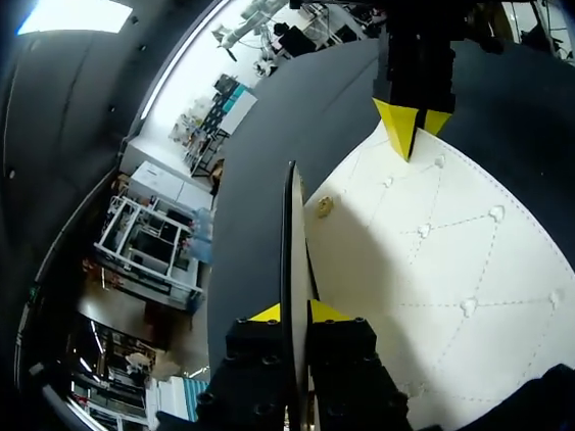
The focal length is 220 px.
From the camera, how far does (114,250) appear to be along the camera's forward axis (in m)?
2.700

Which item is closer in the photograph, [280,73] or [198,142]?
[280,73]

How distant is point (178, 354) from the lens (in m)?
3.113

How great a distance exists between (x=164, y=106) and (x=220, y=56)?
197.5cm

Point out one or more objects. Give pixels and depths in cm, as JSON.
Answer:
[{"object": "white bag panel", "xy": [453, 288], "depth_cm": 7.4}]

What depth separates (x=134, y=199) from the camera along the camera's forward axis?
159.14 inches

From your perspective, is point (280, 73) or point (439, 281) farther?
point (280, 73)

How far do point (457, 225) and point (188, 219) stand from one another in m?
4.814

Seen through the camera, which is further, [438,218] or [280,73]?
[280,73]

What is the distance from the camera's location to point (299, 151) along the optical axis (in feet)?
1.274

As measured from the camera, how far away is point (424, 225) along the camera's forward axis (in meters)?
0.102

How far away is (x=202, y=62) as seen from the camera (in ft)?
13.840

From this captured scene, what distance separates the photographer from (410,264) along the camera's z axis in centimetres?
10.3

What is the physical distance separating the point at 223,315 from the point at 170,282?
3175 millimetres

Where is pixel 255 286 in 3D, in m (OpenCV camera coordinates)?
(-0.049, 0.106, 0.312)

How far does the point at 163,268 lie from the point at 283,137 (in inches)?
137.68

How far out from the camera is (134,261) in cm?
278.1

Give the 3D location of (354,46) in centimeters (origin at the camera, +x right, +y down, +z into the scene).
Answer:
(17.5, -46.8, 43.8)
